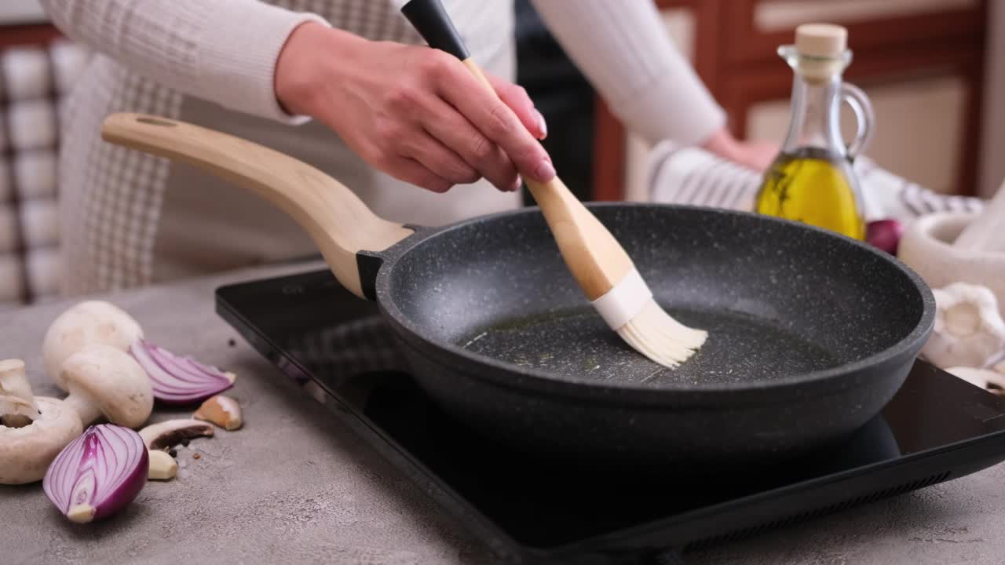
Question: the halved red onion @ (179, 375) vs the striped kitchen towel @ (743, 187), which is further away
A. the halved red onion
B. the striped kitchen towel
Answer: B.

